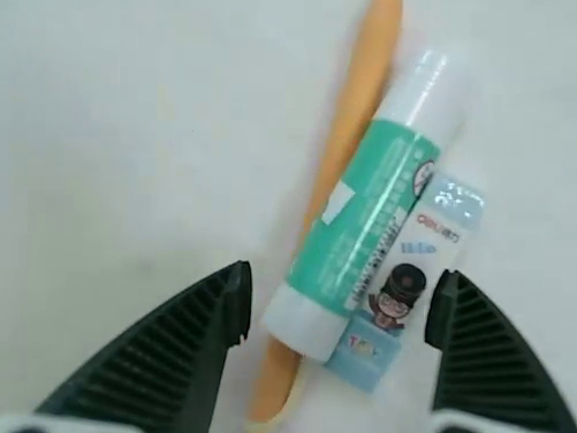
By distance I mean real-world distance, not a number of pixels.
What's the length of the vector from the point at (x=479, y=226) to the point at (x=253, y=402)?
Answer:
82 millimeters
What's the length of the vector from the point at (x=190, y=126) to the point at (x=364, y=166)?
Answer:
55 millimeters
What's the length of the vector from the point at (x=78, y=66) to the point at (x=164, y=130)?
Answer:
34 millimeters
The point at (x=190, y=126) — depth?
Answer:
156 millimeters
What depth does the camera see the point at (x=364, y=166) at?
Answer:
137 millimeters
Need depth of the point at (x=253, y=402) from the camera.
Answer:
153 millimeters
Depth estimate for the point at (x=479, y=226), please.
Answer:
147 millimeters
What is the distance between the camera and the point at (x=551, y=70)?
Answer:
142 millimeters
